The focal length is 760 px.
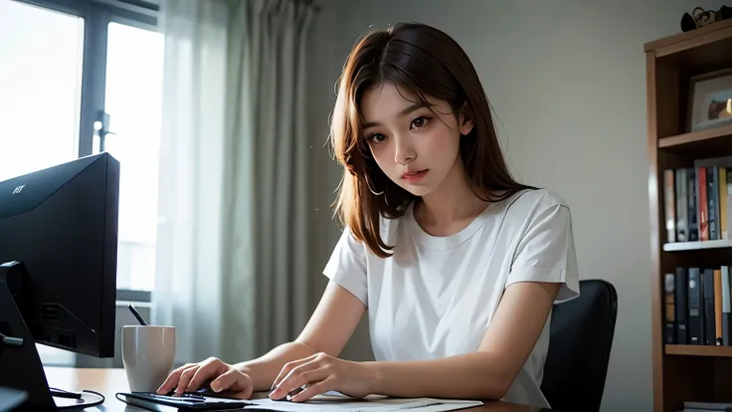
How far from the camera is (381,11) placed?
3.38m

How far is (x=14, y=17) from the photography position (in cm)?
278

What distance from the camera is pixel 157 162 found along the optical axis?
2.97 m

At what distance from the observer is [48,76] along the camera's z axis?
9.35 ft

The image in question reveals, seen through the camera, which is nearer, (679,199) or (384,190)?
(384,190)

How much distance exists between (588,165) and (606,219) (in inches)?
7.7

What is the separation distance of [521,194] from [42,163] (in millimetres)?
2034

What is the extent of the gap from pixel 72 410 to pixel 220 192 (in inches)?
86.6

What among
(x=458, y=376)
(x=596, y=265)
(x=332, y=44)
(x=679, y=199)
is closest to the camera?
(x=458, y=376)

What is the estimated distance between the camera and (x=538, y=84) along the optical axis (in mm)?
2691

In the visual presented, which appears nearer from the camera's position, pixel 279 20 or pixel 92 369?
pixel 92 369

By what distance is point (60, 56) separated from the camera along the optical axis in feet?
9.50

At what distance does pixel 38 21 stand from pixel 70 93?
0.94ft

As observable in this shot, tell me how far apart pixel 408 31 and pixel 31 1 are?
206 cm

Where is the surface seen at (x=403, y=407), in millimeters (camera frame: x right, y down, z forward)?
(43, 232, 872)

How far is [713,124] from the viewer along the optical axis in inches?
82.5

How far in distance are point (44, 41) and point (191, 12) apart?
57 cm

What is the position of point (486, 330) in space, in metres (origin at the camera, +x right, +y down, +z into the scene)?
(0.20, 0.21, 1.25)

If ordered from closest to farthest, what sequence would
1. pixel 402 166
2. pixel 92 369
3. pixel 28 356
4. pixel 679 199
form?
pixel 28 356 < pixel 402 166 < pixel 92 369 < pixel 679 199

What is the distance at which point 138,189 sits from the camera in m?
2.95

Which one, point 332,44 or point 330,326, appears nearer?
point 330,326

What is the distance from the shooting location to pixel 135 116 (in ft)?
9.87

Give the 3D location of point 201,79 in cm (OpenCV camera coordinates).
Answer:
(-67, -52, 308)
